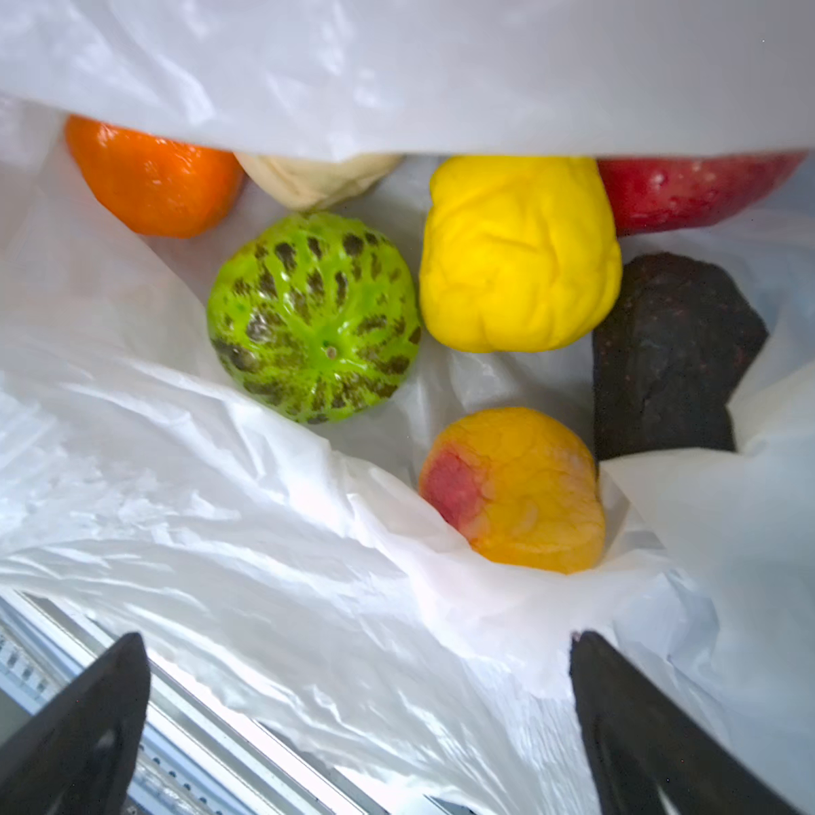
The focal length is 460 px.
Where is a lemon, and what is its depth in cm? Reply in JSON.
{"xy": [519, 255], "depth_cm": 13.5}
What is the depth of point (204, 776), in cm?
24.2
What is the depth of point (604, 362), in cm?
16.0
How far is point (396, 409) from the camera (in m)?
0.204
